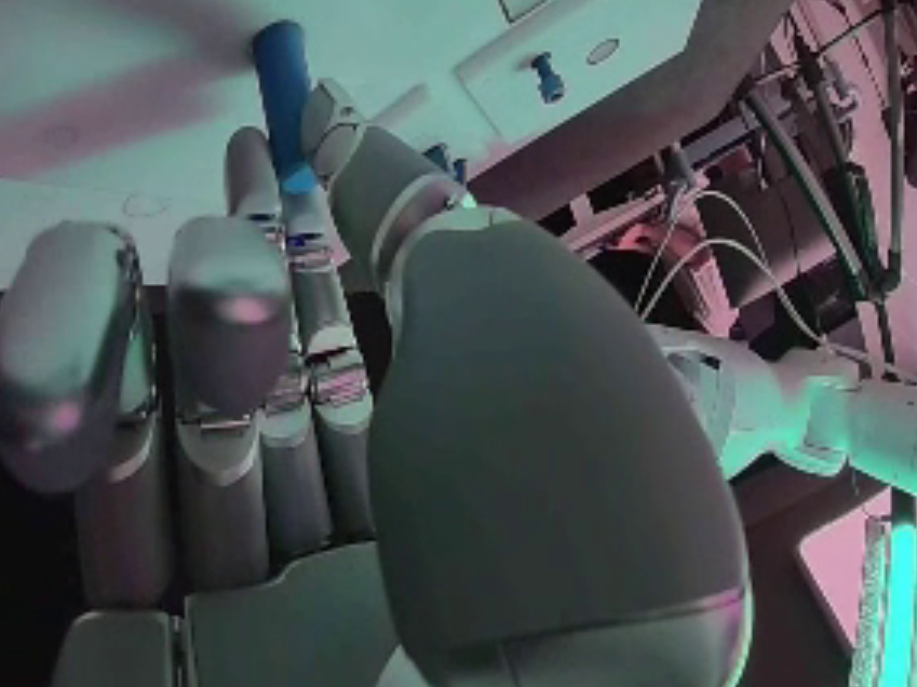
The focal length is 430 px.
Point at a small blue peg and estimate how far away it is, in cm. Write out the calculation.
Location: (277, 63)
Endpoints: (275, 25), (298, 191)
Size in pixels = sqrt((298 - 275)^2 + (191 - 25)^2) = 168 px
True size ≈ 4.7 cm
Distance from the camera = focal length * true size / size in pixels = 430 * 4.7 / 168 = 12.0 cm
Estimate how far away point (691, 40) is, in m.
0.286
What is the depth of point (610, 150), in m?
0.499
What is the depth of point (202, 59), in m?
0.132
